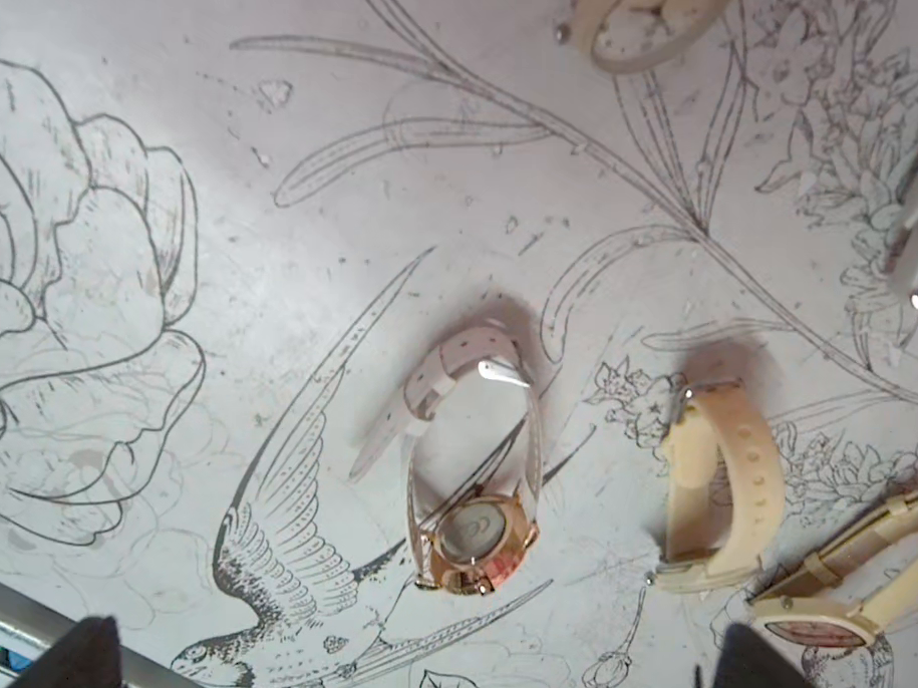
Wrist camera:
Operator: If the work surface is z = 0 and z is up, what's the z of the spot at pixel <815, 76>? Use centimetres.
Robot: approx. 0.0 cm
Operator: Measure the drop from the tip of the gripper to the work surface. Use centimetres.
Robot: approx. 9.1 cm
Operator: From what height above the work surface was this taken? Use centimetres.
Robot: approx. 15.0 cm
